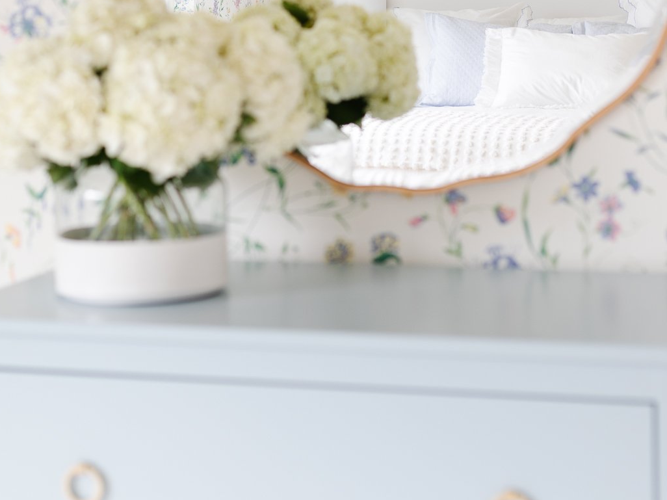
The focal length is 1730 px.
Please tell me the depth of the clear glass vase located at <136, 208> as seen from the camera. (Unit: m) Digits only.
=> 1.84
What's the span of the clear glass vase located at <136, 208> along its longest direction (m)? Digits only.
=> 0.18
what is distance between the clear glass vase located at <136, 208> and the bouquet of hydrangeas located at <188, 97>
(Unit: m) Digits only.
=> 0.18
